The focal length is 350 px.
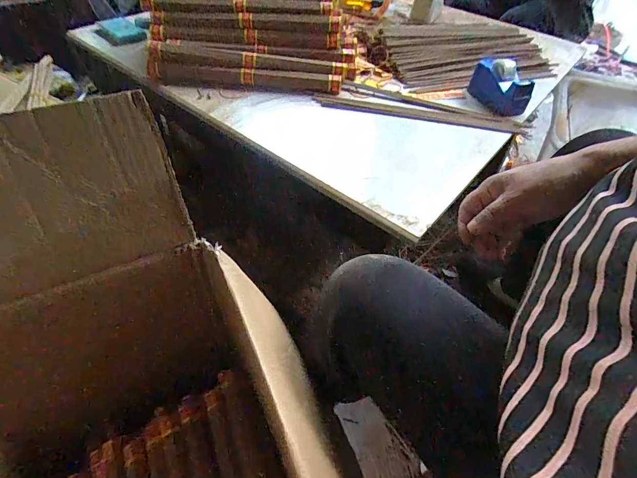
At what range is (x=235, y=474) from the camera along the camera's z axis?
41.9 cm

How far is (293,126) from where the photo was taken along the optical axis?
23.44 inches

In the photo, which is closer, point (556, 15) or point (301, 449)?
point (301, 449)

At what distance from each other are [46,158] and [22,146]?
0.018 metres

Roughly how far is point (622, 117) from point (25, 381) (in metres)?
1.357

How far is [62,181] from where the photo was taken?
31.2 cm

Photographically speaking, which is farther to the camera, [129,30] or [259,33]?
[129,30]

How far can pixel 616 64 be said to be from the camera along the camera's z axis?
165.2cm

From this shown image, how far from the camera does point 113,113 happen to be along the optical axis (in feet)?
1.003

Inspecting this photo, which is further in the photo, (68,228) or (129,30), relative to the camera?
(129,30)

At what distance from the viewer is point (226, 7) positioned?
1.875 ft

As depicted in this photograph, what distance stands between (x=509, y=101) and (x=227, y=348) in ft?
1.836

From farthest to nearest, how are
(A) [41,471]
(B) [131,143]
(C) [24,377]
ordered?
(A) [41,471]
(C) [24,377]
(B) [131,143]

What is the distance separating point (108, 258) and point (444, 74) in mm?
617

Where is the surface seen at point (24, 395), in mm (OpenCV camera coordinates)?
(-350, 186, 417)

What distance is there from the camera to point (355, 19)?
733mm

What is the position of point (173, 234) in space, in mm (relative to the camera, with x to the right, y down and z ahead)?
(-153, -5, 370)

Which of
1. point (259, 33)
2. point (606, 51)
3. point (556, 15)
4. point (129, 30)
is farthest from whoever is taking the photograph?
point (606, 51)

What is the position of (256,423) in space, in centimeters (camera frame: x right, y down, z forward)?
(-8.1, 24.1, 45.7)

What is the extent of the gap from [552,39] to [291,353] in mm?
1146

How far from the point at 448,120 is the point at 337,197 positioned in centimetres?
25.5

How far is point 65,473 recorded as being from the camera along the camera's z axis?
461mm

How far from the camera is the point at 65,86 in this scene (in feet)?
4.243
